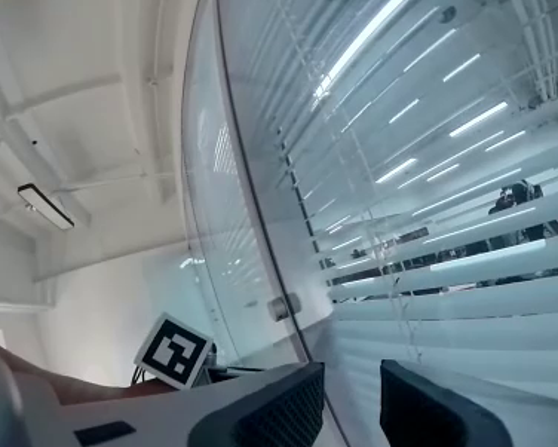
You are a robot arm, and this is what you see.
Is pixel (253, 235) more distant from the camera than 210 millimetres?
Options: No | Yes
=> Yes
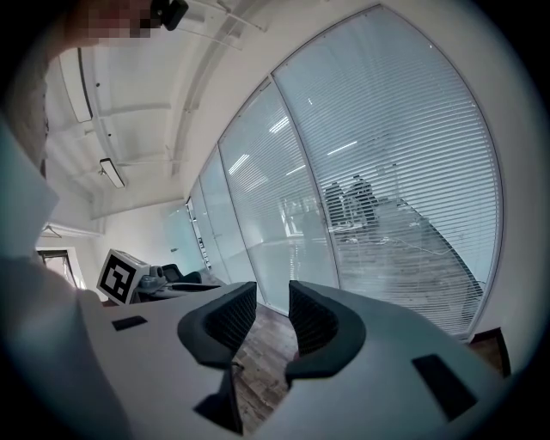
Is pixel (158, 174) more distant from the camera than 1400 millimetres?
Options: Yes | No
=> Yes
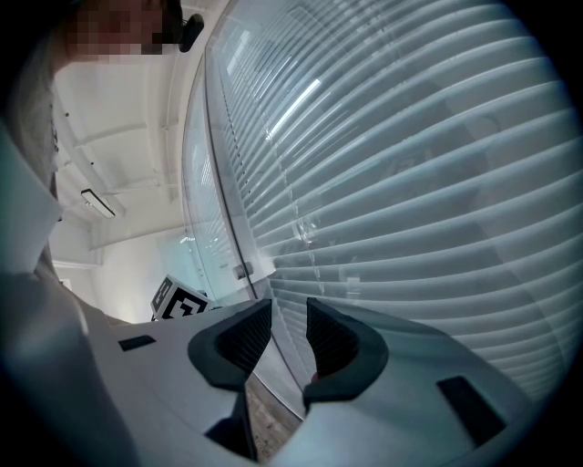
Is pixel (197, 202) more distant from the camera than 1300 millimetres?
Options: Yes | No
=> No
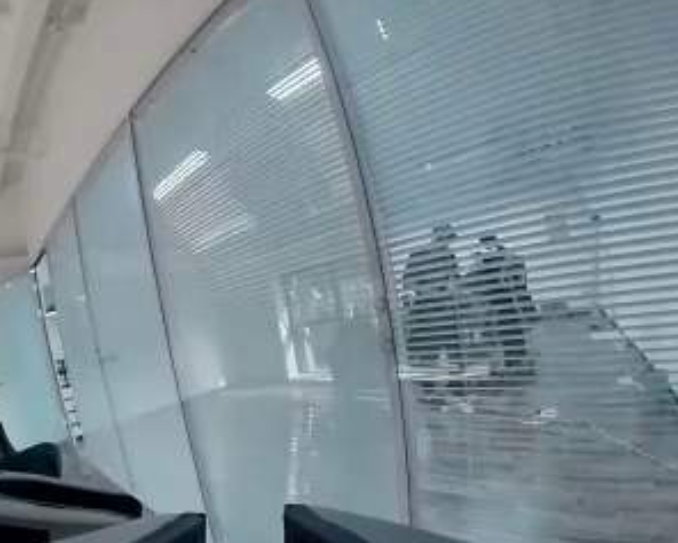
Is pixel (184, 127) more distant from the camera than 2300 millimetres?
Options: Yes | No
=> No
